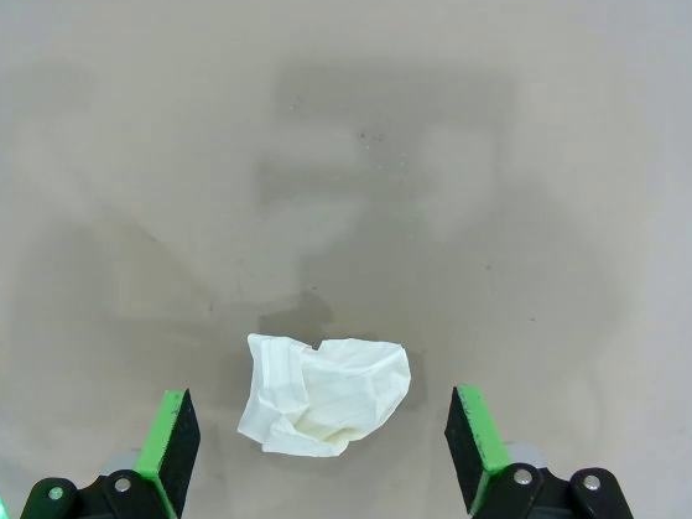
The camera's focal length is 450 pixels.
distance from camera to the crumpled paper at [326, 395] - 13.2cm
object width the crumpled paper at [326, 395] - 4.8cm
